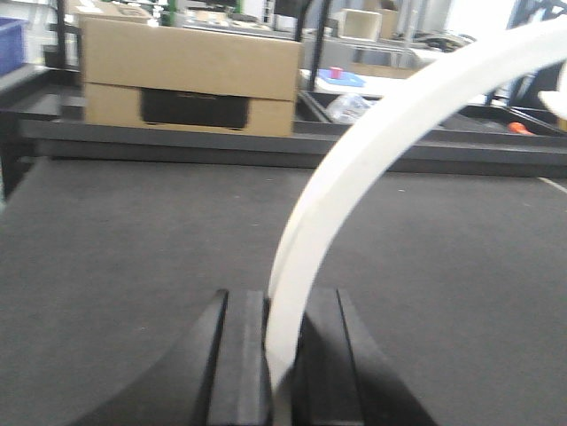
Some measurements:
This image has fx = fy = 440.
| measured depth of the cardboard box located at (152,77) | 36.5 in |
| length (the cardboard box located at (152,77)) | 17.6 in |
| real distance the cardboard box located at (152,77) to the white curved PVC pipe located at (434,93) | 36.1 in |
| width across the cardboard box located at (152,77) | 8.4 in |
